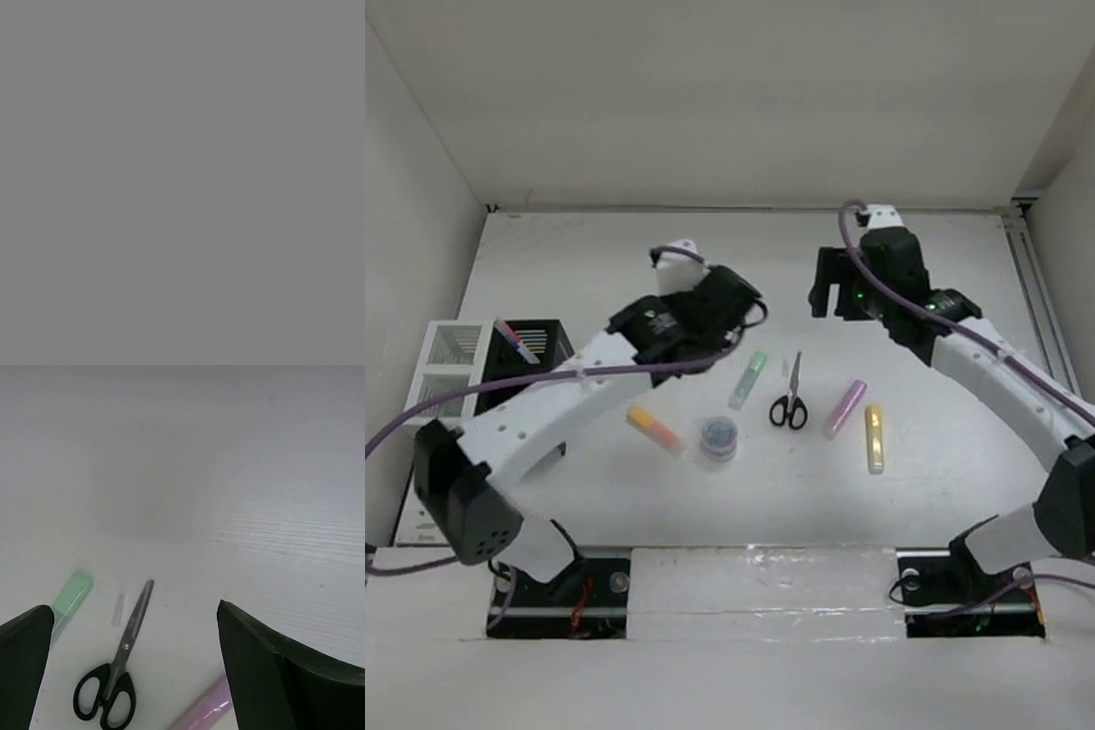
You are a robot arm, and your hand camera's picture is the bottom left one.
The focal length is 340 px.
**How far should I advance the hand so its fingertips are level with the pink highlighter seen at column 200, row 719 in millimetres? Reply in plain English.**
9 millimeters or so.

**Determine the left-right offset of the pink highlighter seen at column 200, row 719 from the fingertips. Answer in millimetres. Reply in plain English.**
Maybe 55 millimeters to the right.

